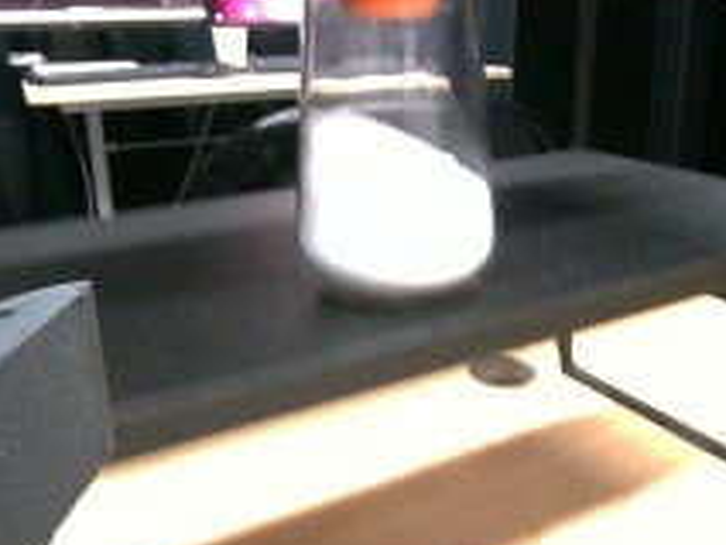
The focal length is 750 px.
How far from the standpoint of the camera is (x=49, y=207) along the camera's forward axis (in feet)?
6.334

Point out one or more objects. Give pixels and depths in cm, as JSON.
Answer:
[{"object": "jar", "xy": [392, 111], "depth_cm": 21.5}]

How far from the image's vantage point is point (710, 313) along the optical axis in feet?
2.188

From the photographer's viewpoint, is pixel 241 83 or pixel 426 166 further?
pixel 241 83

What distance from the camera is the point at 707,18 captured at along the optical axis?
1.262 m

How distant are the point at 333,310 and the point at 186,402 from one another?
60 millimetres

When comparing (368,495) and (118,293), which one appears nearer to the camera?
(118,293)

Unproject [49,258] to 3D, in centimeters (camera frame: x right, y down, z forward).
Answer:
(-11.3, -0.5, 27.3)

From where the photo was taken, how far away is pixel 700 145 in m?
1.330

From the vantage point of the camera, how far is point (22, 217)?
1.925m

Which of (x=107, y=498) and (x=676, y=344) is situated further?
(x=676, y=344)

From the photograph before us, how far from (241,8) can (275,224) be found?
5.052ft

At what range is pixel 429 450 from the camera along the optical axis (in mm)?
469

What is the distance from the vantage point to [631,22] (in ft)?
4.426

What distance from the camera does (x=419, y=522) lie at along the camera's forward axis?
0.405 m

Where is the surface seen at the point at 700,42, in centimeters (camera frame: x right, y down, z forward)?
(59.1, -40.2, 127.2)

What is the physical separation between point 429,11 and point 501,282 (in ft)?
0.279

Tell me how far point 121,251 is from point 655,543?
302mm
